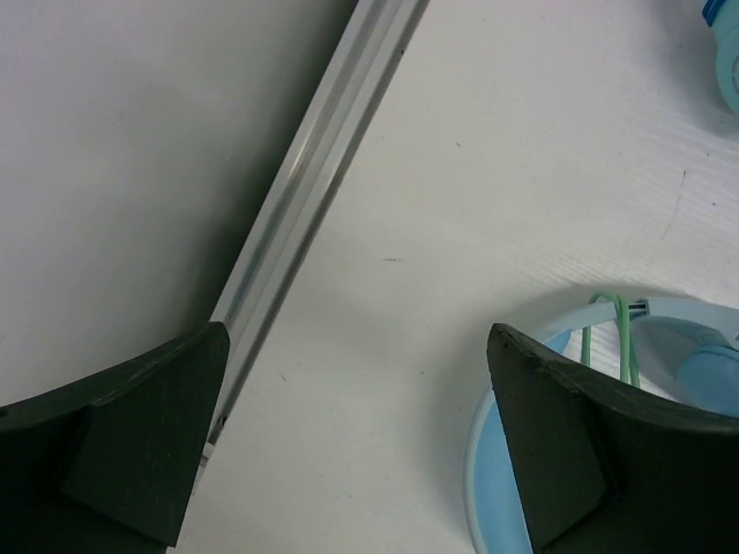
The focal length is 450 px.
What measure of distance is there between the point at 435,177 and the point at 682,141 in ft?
0.456

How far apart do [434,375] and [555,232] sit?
11.3 centimetres

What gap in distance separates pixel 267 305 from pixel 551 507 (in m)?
0.237

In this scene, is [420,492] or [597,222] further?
[420,492]

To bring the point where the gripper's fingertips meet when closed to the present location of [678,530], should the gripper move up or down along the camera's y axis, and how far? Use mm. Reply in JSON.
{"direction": "down", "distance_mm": 17}

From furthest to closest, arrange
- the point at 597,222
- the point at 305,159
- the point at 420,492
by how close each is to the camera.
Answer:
the point at 305,159, the point at 420,492, the point at 597,222

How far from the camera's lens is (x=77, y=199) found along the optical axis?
23.0 cm

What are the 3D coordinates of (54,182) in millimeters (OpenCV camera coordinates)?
(-152, -48, 214)

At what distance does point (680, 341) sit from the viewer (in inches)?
9.96

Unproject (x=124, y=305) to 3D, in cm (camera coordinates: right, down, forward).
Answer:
(-16.7, 1.5, 30.1)

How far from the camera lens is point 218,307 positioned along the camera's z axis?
0.322 meters

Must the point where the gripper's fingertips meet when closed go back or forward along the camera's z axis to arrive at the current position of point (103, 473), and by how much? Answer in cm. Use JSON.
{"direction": "back", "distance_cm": 6.7}

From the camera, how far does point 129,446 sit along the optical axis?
0.091 metres

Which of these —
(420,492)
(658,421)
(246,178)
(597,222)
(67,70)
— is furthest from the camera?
(246,178)

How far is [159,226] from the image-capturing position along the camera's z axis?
29.3cm

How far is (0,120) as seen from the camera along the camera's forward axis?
18.0 centimetres

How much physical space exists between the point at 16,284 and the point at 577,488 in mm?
261

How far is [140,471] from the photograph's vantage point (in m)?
0.095

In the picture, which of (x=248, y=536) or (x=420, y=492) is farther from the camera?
(x=248, y=536)

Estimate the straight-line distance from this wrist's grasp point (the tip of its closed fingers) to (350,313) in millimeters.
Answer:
141

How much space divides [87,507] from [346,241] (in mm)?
225

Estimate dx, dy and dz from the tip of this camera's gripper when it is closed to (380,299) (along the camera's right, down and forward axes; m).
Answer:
(0.011, -0.006, 0.137)

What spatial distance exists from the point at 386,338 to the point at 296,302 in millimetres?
64

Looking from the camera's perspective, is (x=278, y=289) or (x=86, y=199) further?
(x=278, y=289)

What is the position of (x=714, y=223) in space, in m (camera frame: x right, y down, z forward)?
(0.191, -0.033, 0.249)

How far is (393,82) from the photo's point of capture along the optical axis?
28.1cm

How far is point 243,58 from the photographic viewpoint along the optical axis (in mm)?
282
